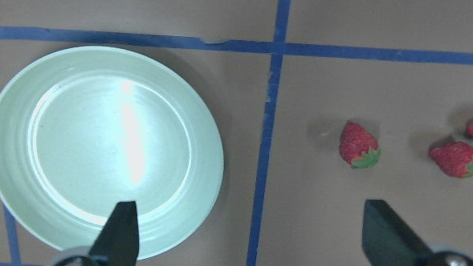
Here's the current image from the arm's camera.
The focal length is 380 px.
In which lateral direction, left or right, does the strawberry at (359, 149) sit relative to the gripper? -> right
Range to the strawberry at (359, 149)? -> about 12.1in
